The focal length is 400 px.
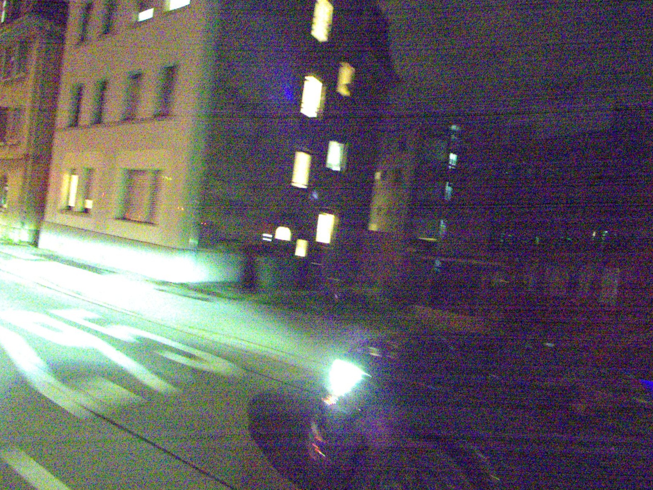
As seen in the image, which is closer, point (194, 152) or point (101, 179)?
point (194, 152)

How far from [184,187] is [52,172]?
880cm

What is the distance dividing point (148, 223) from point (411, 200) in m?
27.4

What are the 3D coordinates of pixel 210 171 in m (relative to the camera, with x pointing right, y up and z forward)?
(-3.44, 2.09, 11.92)

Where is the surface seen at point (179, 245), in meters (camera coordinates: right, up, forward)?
(-4.17, -0.01, 11.32)

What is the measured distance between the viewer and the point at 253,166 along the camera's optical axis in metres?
13.4

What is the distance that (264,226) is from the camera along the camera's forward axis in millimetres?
14068

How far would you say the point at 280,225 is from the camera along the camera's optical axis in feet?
48.2

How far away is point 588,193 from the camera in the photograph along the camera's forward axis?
4692 cm

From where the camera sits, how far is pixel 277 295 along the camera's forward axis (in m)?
10.2

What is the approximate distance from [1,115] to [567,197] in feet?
175

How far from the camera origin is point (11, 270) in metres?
10.1

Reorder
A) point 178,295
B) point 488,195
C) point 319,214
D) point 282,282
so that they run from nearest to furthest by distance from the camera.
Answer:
point 178,295
point 282,282
point 319,214
point 488,195

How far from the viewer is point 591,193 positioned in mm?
46597

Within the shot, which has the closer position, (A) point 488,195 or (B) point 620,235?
(A) point 488,195

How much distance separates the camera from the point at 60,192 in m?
15.8

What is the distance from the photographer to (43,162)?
61.0 ft

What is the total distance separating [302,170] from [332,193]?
5.16 ft

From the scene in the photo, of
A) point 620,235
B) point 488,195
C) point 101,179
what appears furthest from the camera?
point 620,235

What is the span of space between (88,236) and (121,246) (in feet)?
7.49

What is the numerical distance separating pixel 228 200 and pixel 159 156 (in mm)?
2369

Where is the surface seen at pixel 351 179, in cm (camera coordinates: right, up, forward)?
(113, 286, 1844)

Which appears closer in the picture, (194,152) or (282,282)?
(282,282)
